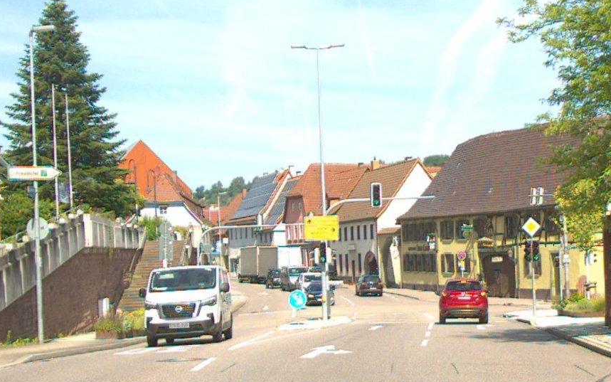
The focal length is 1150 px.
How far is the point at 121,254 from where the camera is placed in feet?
196

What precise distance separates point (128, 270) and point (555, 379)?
48.9 meters

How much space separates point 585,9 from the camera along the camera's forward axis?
2400 centimetres

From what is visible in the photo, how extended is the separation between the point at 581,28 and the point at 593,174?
352 cm

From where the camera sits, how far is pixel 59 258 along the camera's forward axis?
3893 cm

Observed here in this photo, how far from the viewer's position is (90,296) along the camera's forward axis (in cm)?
4693

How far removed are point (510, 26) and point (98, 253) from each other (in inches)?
1180

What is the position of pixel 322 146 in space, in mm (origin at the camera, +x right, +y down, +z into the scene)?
(811, -1968, 53827)

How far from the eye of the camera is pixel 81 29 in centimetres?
7470

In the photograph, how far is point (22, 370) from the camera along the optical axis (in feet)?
60.2

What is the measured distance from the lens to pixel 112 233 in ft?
180

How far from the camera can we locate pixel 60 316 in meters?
38.2

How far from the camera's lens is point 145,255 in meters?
68.1

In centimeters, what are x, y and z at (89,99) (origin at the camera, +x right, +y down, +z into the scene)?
(-1333, -536, 7341)

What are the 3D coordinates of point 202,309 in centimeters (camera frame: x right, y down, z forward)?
(-255, 280, 2890)
